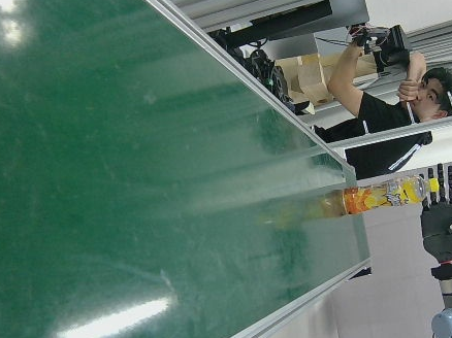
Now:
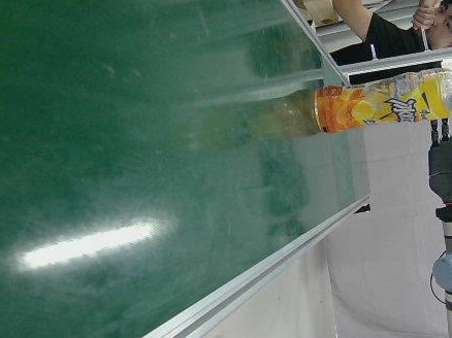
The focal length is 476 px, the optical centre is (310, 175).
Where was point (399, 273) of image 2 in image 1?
[405, 333]
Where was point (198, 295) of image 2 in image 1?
[229, 332]
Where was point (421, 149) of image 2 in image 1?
[415, 214]
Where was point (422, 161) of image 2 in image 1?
[416, 224]
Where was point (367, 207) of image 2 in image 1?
[368, 270]
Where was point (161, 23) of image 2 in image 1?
[200, 153]
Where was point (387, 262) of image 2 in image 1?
[393, 323]
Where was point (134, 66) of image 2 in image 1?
[187, 184]
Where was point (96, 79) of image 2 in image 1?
[170, 197]
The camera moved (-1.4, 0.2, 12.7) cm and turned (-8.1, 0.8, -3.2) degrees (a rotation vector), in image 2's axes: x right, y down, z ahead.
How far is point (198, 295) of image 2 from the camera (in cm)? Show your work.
In image 1: (229, 332)
Lens distortion: small
With the camera's turn undone = (229, 332) rotated by (8.1, -0.8, 3.2) degrees = (219, 256)
Shift in y = 256 - 295 = -39 px
Pixels from centre = 256 - 175 = 81 px
Depth = (focal length * move down - pixels from centre * move ahead) / shift = (476 * 0.2 - 81 * 12.7) / (-39) = (95.2 - 1028.7) / (-39) = -933.5 / (-39) = 23.9 cm
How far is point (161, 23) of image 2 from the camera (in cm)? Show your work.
In image 1: (200, 153)
Lens distortion: small
With the camera's turn undone = (200, 153) rotated by (8.1, -0.8, 3.2) degrees = (194, 78)
Shift in y = 78 - 23 = 55 px
Pixels from centre = 78 - 175 = -97 px
Depth = (focal length * move down - pixels from centre * move ahead) / shift = (476 * 0.2 - (-97) * 12.7) / 55 = (95.2 - (-1231.9)) / 55 = 1327.1 / 55 = 24.1 cm
